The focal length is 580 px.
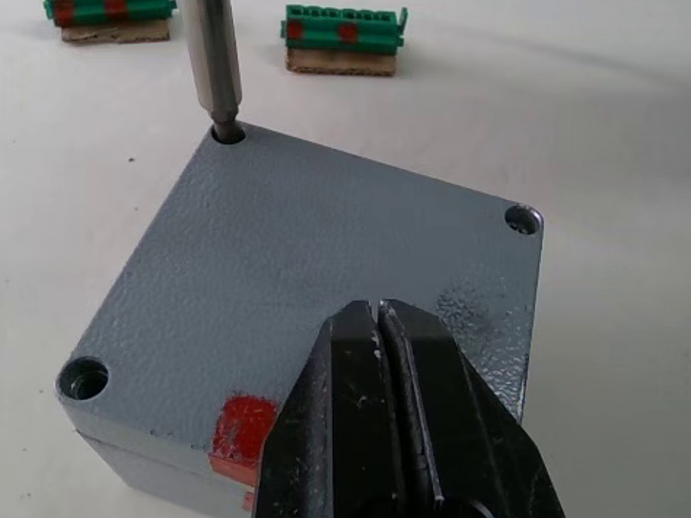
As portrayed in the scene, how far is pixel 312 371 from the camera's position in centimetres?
8.1

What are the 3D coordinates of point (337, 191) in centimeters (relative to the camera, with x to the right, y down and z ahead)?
(-0.2, -1.5, 12.6)

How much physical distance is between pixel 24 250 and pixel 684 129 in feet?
0.853

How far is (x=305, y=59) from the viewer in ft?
0.771

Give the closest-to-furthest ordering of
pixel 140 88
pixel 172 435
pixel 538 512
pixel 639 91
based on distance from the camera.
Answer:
pixel 538 512, pixel 172 435, pixel 140 88, pixel 639 91

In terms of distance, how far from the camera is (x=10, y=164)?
0.193m

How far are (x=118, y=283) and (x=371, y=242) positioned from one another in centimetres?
5.0

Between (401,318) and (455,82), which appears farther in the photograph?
(455,82)

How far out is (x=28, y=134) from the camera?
0.659 ft

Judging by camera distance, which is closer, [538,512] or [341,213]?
[538,512]

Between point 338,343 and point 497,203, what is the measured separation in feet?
0.192

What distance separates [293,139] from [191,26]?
3.3cm

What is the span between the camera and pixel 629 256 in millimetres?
205

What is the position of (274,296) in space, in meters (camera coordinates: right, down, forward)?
(-0.013, 0.007, 0.109)

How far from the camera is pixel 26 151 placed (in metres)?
0.197

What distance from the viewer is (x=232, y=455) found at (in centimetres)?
9.1

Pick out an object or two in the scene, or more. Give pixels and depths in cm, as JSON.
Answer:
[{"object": "lid", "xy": [319, 263], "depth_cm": 11.6}]

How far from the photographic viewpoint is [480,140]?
8.97 inches
